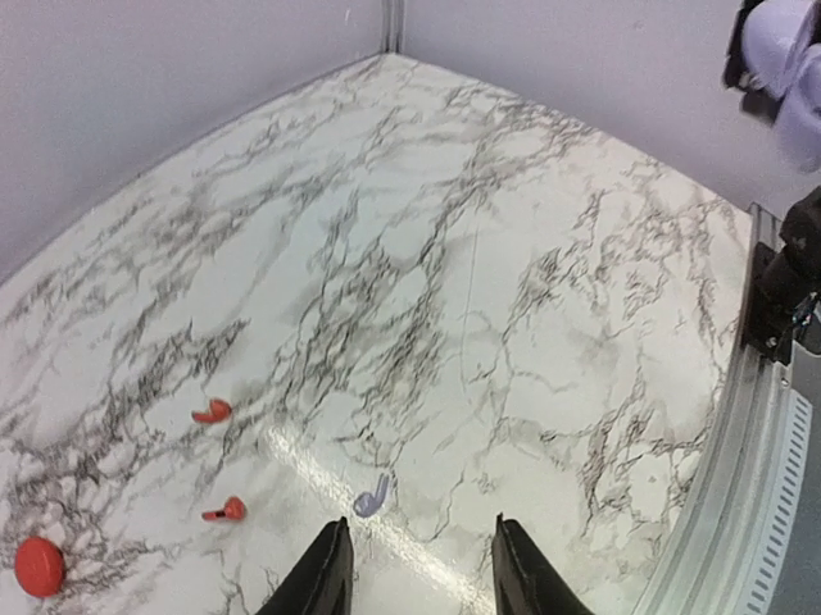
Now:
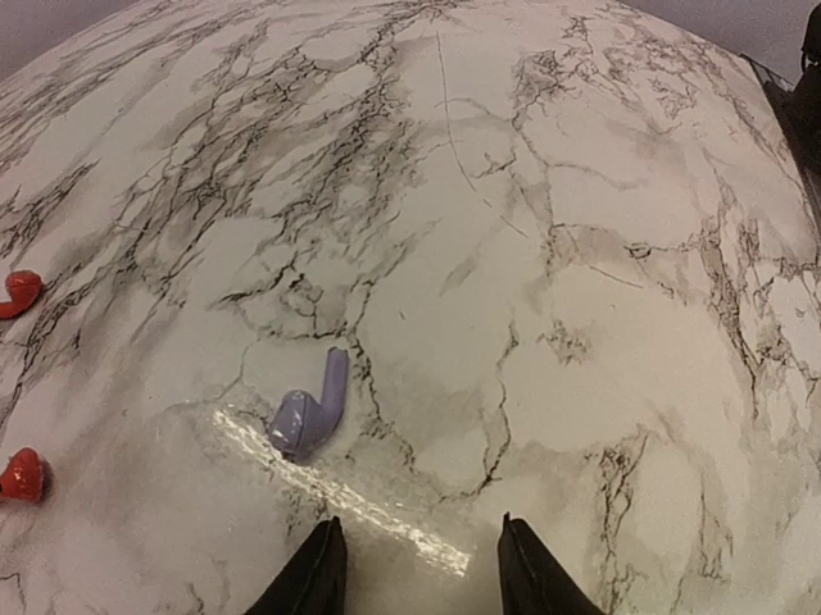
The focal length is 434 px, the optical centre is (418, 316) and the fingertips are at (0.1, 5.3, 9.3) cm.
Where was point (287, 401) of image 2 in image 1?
[362, 496]
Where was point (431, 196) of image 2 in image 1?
[441, 394]
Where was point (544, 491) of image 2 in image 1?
[457, 546]
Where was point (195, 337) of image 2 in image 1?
[321, 456]
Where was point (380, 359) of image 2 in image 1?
[401, 480]
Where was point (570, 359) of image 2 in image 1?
[485, 492]
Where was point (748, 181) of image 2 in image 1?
[666, 375]
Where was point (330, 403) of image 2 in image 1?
[378, 497]
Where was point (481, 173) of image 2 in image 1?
[472, 379]
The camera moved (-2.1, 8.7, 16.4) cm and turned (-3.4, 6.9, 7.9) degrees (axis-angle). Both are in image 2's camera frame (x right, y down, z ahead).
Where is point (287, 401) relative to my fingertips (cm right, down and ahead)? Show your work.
Match in image 1: (362, 496)
Lens distortion: too large to triangulate
Depth by eye ≈ 10.4 cm
Right of the camera ≈ -3.3 cm
Down from the camera ≈ 2.1 cm
Offset = (right, down, depth) − fingertips = (-3.3, 2.1, 10.4) − (0.1, 5.3, 9.3) = (-3.4, -3.2, 1.1) cm
Between the fingers? no
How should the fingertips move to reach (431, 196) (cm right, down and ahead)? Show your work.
Match in image 1: (441, 394)
Lens distortion: small
Corrected for the turn = (441, 394) rotated by (3.4, -6.9, -7.9) degrees = (398, 367)
Parallax in y = 367 − 196 = 171 px
Pixels from centre = 367 − 316 = 51 px
Depth = (focal length × move down − pixels from centre × move ahead) / parallax = (434 × 8.7 − 51 × 16.4) / 171 = (3775.8 − 836.4) / 171 = 2939.4 / 171 = 17.2 cm
Right of the camera = (x − centre x) × depth / focal length = (431 − 418) × 17.2 / 434 = 0.5 cm
Down from the camera = (y − centre y) × depth / focal length = (196 − 316) × 17.2 / 434 = -4.8 cm
Offset = (right, down, depth) − fingertips = (0.5, -4.8, 17.2) − (0.1, 5.3, 9.3) = (0.4, -10.1, 7.9) cm
Between the fingers? no
